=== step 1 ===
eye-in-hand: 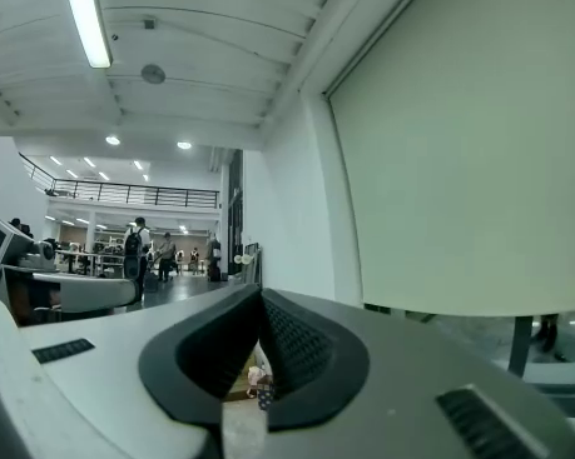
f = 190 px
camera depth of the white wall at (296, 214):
1.51 m
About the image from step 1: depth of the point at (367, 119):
1.02 m
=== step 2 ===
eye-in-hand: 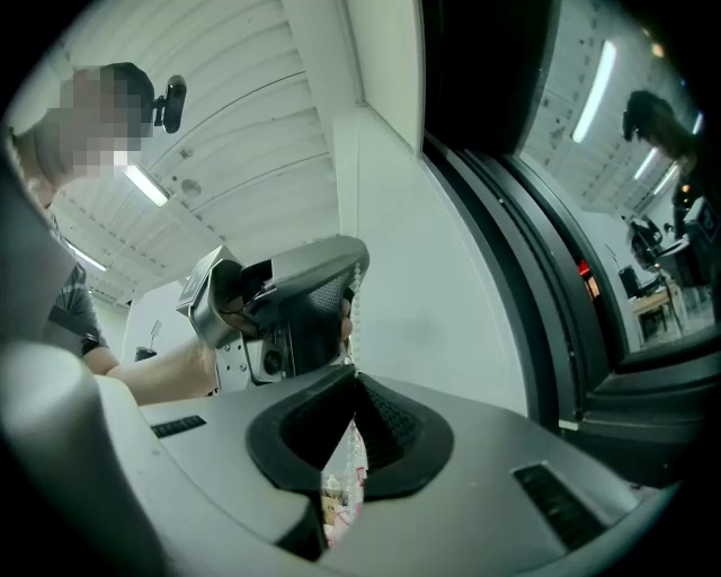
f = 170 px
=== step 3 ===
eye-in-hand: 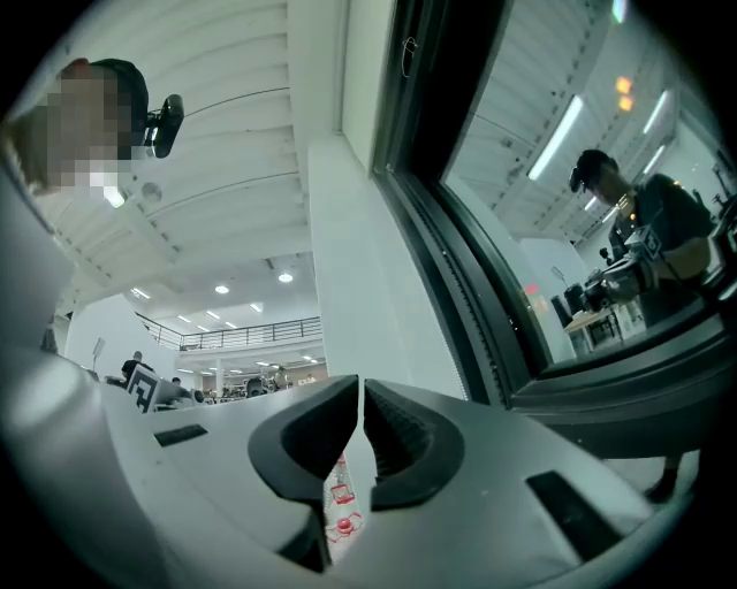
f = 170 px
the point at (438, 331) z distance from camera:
0.34 m
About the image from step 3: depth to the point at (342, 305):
0.35 m
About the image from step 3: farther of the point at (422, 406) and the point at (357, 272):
the point at (357, 272)
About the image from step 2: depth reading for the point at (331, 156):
1.23 m
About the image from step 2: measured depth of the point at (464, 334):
0.22 m
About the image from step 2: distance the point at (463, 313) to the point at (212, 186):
2.10 m
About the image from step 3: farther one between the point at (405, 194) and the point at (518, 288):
the point at (405, 194)
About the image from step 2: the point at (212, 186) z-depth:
1.22 m
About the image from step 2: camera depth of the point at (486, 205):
0.23 m
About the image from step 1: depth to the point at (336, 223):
1.17 m
